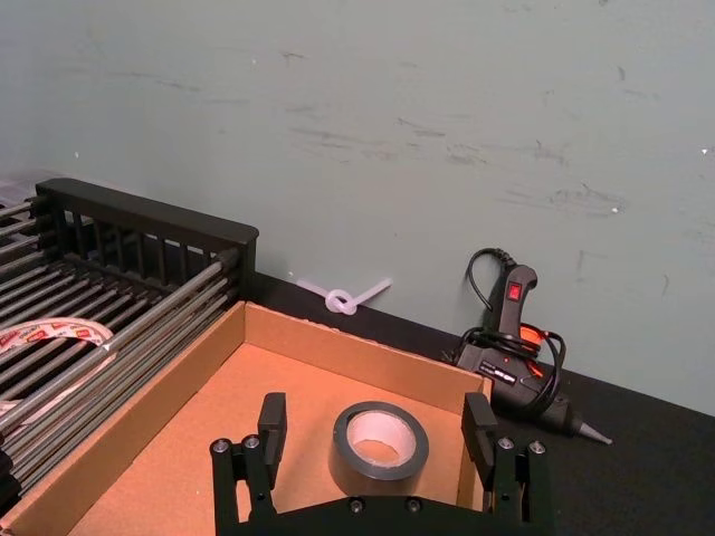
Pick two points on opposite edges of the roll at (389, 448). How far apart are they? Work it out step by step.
True size ≈ 5.9 cm
Opposite edges: (332, 448), (428, 448)
Apparent size = 428 - 332 = 96 px
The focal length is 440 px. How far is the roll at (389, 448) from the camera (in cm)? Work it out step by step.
Distance from the camera = focal length × true size / apparent size = 440 × 5.9 / 96 = 27.0 cm
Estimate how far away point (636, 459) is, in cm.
31.4
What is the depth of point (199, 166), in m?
0.450
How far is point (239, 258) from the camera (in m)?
0.343
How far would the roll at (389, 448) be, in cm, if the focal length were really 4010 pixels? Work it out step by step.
Distance from the camera = focal length × true size / apparent size = 4010 × 5.9 / 96 = 246.4 cm
